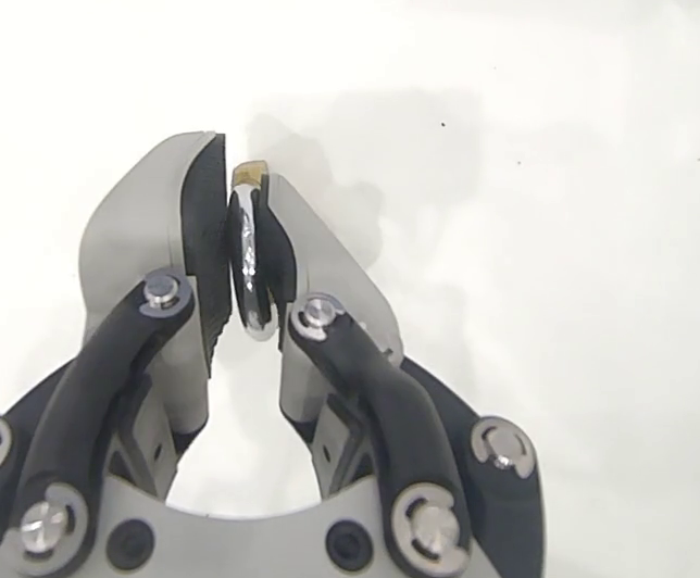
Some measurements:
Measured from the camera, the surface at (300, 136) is 16.5 cm away.
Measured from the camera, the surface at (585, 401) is 19.6 cm away.
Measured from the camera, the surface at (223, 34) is 15.4 cm away.
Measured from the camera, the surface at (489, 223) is 17.6 cm away.
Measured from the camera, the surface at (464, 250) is 17.9 cm away.
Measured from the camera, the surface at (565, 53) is 16.0 cm away.
